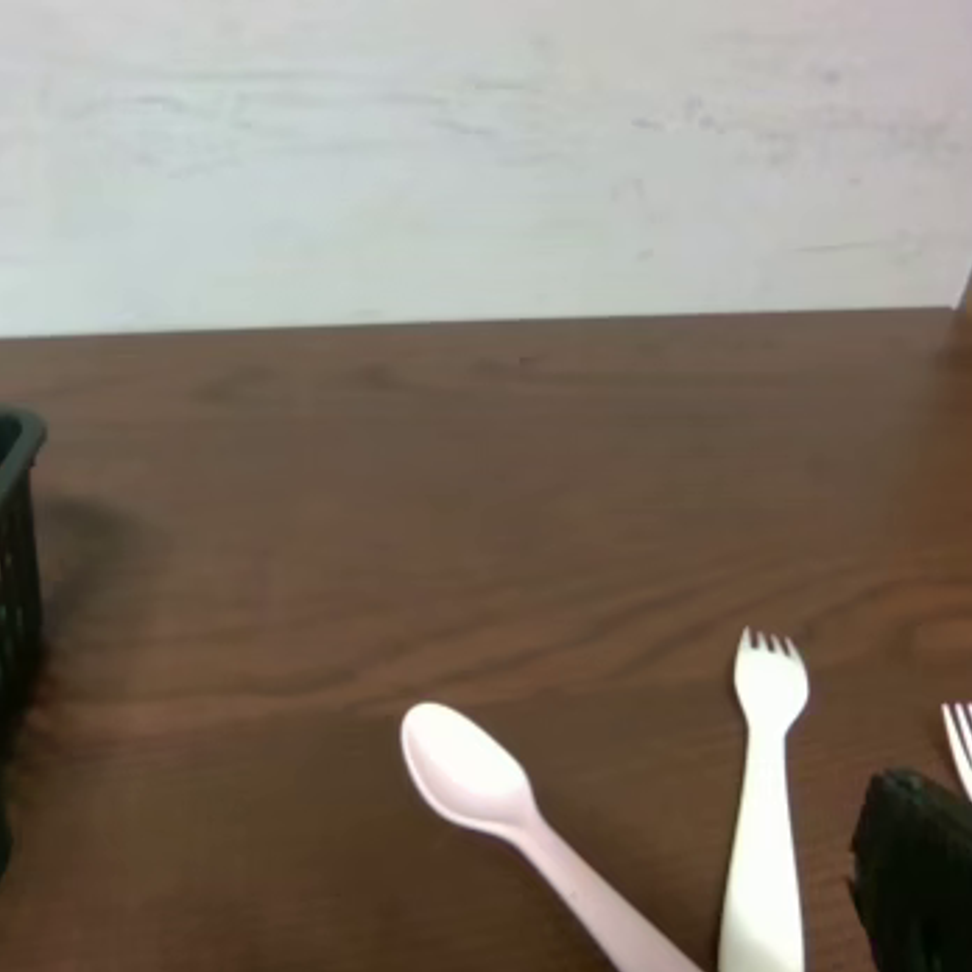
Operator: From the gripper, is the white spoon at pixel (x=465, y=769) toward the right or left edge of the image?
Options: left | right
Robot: right
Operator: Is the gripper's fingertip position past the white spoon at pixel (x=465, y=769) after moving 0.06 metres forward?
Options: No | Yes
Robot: No
